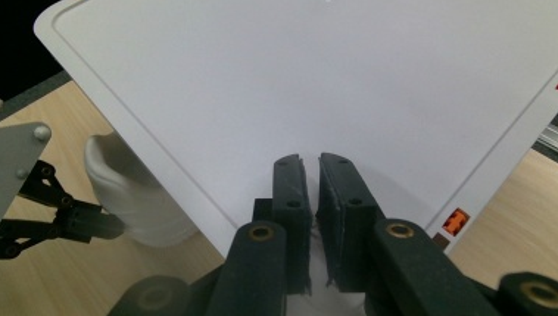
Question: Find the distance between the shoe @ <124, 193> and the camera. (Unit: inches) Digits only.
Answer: 8.1

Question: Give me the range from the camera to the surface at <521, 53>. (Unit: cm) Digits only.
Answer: 14.4

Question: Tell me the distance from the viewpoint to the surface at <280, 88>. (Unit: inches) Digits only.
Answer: 5.6

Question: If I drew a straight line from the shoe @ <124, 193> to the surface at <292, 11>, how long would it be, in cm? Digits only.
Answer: 15.2

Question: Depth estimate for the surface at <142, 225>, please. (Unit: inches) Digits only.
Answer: 9.1

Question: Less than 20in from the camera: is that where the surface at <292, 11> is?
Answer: Yes

